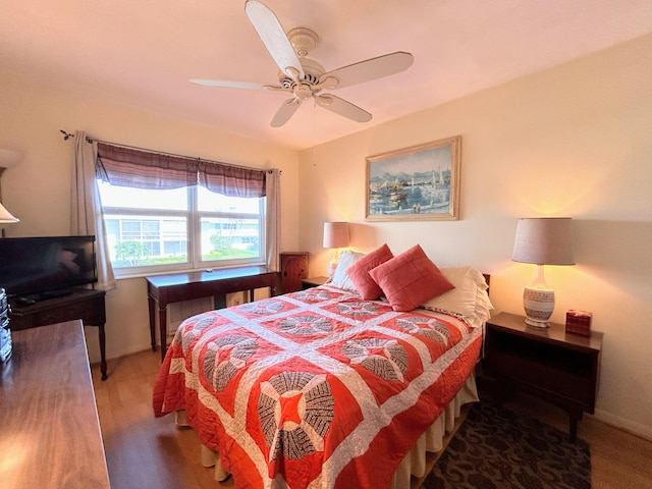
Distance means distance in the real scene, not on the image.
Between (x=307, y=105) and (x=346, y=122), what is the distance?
59cm

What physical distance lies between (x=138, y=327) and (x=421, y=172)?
329 centimetres

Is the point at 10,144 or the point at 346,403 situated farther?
the point at 10,144

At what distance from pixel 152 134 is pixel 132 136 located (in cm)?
17

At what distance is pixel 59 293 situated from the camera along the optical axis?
2.16 meters

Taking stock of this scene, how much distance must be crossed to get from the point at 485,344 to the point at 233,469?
1802 mm

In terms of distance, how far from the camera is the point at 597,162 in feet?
6.08

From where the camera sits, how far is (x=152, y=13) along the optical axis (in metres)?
1.49

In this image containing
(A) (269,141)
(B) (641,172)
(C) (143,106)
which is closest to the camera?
(B) (641,172)

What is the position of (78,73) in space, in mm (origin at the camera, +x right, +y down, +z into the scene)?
(-1877, -1296, 2068)

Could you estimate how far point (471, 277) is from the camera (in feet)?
6.97

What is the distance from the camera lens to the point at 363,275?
2.43 metres

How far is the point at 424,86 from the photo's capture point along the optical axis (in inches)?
88.0

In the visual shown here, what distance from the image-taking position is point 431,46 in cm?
174

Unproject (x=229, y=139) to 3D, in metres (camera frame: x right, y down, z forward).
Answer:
(-1.18, -1.30, 3.35)

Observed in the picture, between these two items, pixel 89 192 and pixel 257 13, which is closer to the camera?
pixel 257 13

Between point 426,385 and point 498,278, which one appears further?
point 498,278

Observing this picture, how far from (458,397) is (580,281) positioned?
3.94ft

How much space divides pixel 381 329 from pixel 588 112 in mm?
2056

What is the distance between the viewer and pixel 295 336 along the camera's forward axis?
1.55 m

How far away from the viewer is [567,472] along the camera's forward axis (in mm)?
1464

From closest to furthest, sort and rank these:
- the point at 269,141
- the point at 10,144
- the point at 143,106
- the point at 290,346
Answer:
the point at 290,346, the point at 10,144, the point at 143,106, the point at 269,141

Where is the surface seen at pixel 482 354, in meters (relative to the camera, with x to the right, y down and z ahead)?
(1.25, 0.87, 2.17)
